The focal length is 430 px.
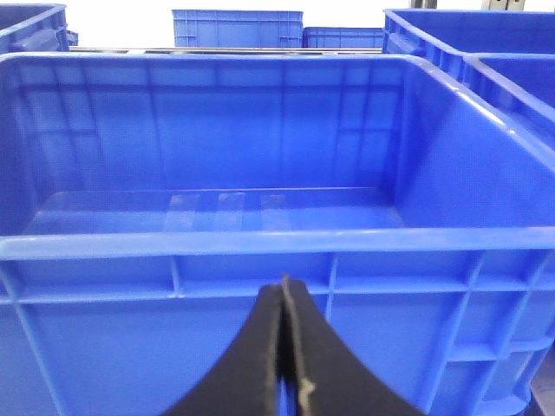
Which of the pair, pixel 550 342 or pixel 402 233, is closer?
pixel 402 233

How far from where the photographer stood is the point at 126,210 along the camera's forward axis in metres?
0.479

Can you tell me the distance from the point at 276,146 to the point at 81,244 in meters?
0.336

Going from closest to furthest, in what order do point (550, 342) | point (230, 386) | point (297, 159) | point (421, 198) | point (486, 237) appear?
point (230, 386)
point (486, 237)
point (550, 342)
point (421, 198)
point (297, 159)

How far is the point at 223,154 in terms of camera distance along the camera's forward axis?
49.3cm

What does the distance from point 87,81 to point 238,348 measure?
0.430 m

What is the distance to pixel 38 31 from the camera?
60.5 cm

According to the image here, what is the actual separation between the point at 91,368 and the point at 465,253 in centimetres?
18.9

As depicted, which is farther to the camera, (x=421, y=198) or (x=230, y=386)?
(x=421, y=198)

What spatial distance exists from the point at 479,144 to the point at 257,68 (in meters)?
0.231

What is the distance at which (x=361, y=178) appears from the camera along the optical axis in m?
0.521

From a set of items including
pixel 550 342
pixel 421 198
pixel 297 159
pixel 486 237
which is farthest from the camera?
pixel 297 159

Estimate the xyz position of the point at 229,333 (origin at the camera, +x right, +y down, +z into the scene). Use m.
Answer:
(-0.022, 0.066, 0.209)

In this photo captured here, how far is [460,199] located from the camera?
1.139ft

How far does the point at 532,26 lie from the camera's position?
0.746 metres

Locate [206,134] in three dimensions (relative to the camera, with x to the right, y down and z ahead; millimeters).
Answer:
(-76, -71, 477)

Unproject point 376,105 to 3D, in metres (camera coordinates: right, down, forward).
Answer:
(0.113, -0.103, 0.473)

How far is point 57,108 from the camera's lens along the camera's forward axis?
0.454 meters

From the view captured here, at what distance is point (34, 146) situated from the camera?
1.517 ft

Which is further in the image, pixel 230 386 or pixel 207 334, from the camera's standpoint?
pixel 207 334

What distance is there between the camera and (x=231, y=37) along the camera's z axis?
143.4cm

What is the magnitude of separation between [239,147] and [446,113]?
223 mm

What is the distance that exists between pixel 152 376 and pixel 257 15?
1380 millimetres
